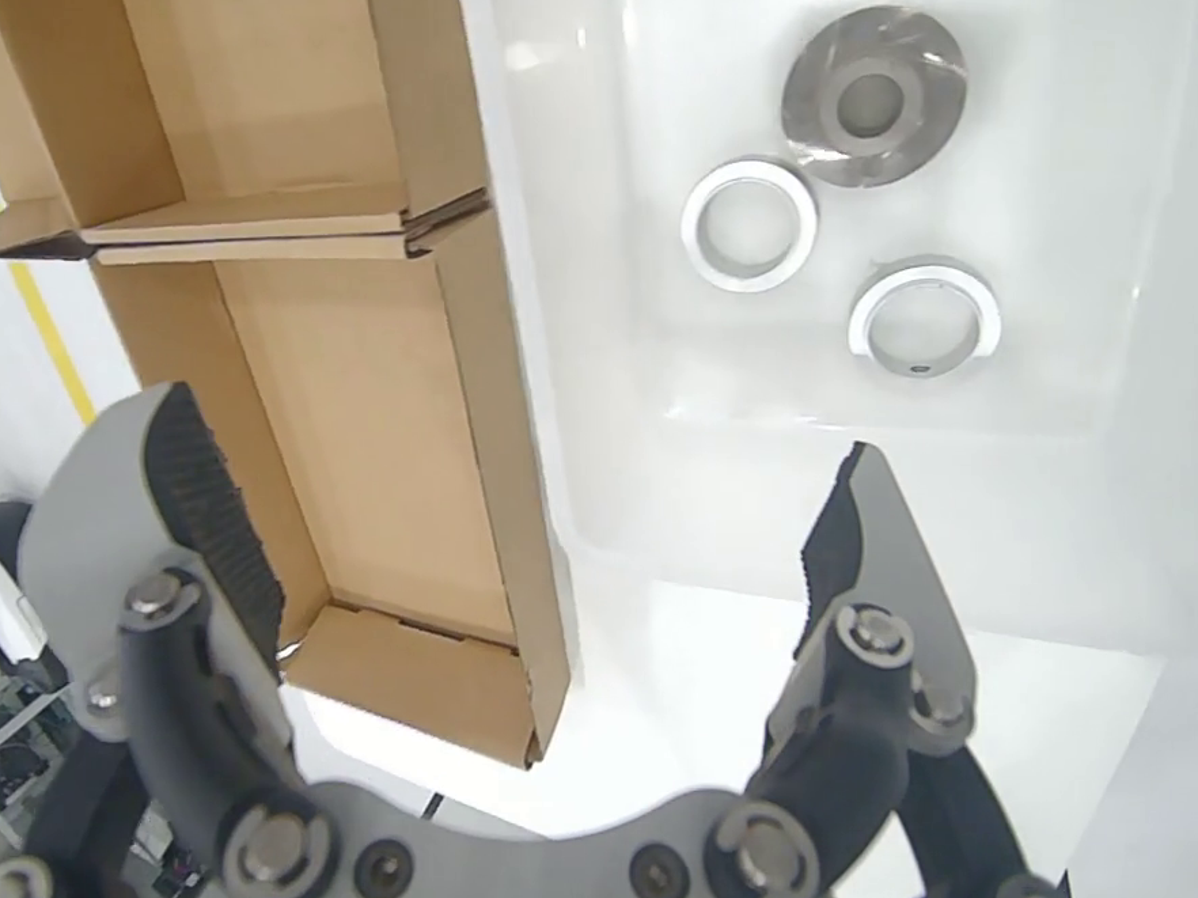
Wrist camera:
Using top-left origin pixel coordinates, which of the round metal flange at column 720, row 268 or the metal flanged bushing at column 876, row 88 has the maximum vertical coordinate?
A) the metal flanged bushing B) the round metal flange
B)
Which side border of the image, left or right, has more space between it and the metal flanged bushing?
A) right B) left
B)
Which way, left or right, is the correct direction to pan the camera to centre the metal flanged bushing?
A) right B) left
A)
